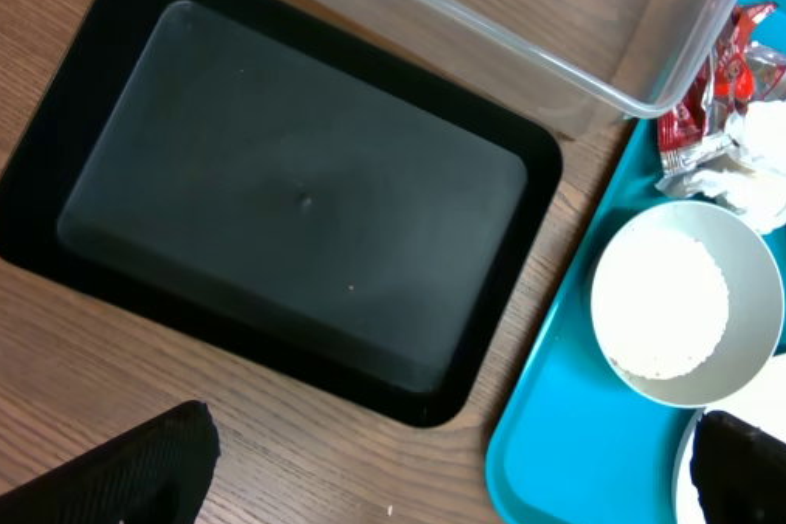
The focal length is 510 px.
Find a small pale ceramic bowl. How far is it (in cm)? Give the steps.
Pixel: (738, 250)
Endpoints: (617, 373), (756, 234)
Size in the image = sqrt((756 - 617)^2 + (373 - 234)^2) = 197 px
Actual size: about 11.9 cm
Depth = focal length * actual size / size in the image = 510 * 11.9 / 197 = 30.8 cm
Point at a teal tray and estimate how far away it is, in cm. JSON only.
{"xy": [580, 461], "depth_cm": 32.8}
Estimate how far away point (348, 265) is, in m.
0.314
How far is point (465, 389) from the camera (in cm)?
29.8
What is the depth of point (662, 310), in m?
0.328
